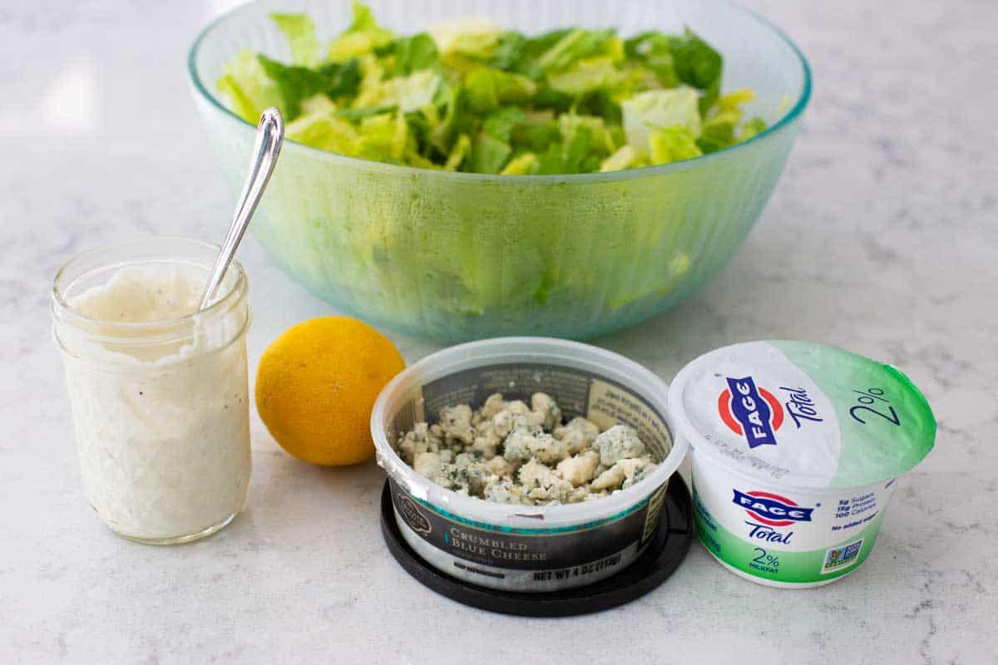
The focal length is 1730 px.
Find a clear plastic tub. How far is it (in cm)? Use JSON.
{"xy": [512, 525], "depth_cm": 60.6}
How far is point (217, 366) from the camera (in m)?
0.622
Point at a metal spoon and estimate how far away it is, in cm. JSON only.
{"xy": [248, 194], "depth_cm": 62.6}
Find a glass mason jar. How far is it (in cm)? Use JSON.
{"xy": [156, 386], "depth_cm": 61.0}
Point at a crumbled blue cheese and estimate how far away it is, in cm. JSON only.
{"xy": [525, 453], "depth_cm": 65.0}
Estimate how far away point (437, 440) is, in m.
0.662
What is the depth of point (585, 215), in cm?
68.7
